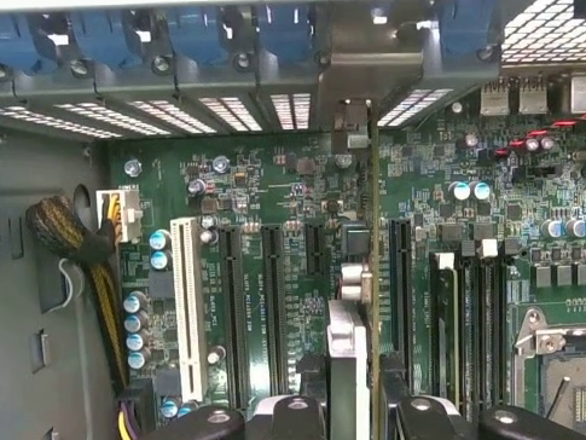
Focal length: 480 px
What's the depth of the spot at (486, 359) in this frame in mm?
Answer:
231 mm
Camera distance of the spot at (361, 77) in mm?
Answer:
126 mm
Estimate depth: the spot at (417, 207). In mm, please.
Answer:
230 mm
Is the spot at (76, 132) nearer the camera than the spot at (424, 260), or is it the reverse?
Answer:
the spot at (76, 132)
